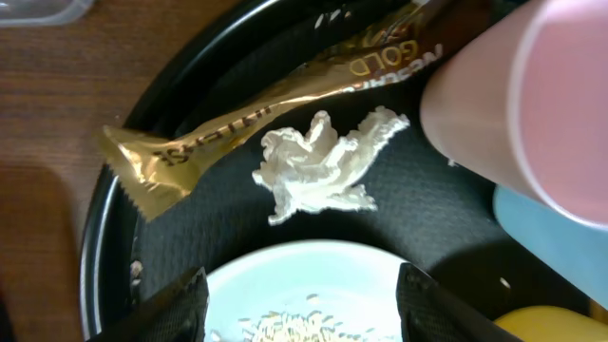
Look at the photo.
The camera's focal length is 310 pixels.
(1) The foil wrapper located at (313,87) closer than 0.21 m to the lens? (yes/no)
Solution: Yes
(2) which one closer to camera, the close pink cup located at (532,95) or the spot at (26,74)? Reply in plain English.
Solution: The close pink cup located at (532,95).
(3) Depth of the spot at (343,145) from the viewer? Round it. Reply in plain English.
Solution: It's about 0.14 m away.
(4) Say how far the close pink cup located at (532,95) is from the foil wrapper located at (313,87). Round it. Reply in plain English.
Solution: Approximately 0.07 m.
